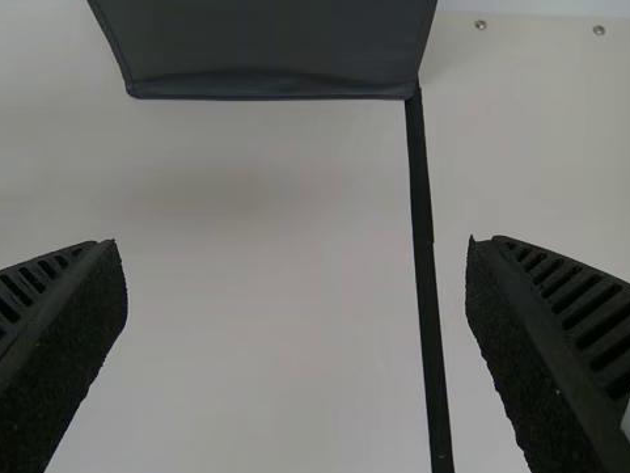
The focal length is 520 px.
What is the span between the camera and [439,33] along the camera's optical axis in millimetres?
570

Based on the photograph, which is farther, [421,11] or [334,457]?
[421,11]

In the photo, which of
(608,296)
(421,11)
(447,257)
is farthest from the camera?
(447,257)

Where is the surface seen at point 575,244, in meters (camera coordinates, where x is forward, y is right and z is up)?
(0.469, 0.242, -0.007)

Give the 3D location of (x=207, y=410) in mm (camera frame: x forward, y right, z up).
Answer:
(408, -84, -136)

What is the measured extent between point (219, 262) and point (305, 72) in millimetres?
201

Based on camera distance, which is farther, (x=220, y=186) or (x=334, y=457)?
(x=220, y=186)

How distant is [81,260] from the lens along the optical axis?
10.4cm

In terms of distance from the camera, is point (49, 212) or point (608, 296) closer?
point (608, 296)

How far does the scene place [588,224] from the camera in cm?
47.7

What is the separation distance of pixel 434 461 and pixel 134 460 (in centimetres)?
22.7

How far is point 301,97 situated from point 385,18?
125 millimetres

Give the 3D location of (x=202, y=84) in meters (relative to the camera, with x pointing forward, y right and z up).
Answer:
(0.511, -0.112, 0.151)

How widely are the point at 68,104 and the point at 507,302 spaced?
0.538 m

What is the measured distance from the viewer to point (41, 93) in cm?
52.9

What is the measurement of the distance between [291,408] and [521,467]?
0.603ft

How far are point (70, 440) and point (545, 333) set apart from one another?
0.412 meters

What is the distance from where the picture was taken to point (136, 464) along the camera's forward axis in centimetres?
39.2

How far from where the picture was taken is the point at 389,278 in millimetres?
453

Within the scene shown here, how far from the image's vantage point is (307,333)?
0.433 meters

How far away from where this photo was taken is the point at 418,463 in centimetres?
39.4

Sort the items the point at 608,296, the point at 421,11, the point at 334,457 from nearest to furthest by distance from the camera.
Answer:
the point at 608,296, the point at 334,457, the point at 421,11

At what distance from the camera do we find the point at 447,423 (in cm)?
40.6
